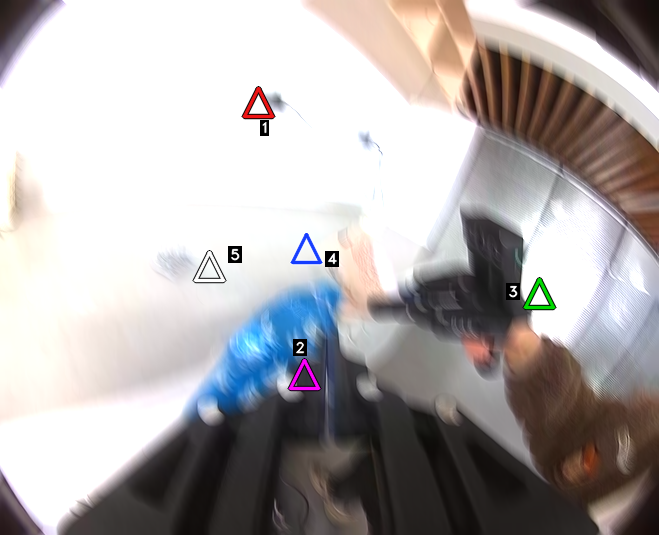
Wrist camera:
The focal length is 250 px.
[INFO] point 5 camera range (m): 0.32
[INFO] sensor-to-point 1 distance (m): 0.63
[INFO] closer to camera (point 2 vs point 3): point 2
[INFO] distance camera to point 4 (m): 0.51
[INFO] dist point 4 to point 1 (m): 0.52
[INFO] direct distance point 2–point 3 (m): 2.78
